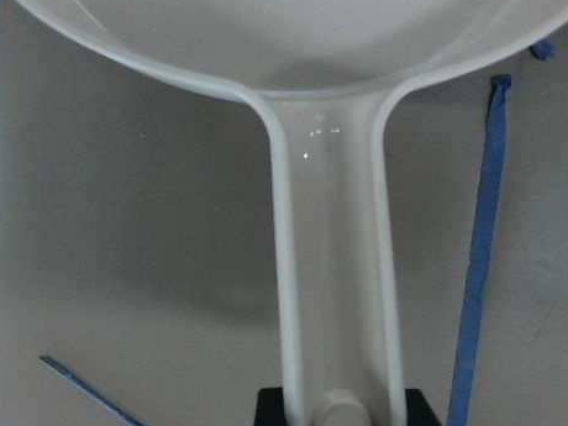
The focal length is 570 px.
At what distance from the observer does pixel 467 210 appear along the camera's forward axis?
0.268 meters

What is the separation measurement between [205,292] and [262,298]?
2.7 centimetres

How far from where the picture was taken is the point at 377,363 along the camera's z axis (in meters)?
0.144

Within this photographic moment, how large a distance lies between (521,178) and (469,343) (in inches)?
3.27

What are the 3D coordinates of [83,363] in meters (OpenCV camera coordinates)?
(-0.098, 0.074, 0.280)

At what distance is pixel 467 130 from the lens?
26.5 cm

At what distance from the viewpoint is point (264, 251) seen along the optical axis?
0.273 metres

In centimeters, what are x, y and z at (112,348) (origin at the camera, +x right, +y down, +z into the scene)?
(-8.3, 6.6, 27.9)

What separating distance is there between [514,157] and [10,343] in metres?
0.257

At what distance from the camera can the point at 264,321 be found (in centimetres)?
27.6

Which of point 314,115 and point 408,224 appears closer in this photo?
point 314,115

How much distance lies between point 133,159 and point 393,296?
0.164 metres

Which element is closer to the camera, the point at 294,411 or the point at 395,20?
the point at 294,411

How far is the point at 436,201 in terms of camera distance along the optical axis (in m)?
0.268

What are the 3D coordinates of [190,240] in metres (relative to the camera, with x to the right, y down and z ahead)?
(-0.044, 0.013, 0.273)

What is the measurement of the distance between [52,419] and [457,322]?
0.204 metres

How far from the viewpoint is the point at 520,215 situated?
26.8 centimetres

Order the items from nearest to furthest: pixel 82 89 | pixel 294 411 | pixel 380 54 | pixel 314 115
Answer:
pixel 294 411 < pixel 314 115 < pixel 380 54 < pixel 82 89

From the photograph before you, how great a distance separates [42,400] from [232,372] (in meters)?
0.095

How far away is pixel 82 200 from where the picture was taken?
0.272 metres

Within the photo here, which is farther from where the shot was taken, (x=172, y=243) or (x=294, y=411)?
(x=172, y=243)

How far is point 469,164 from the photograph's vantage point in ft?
0.873

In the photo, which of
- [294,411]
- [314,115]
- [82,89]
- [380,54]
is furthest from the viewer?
[82,89]
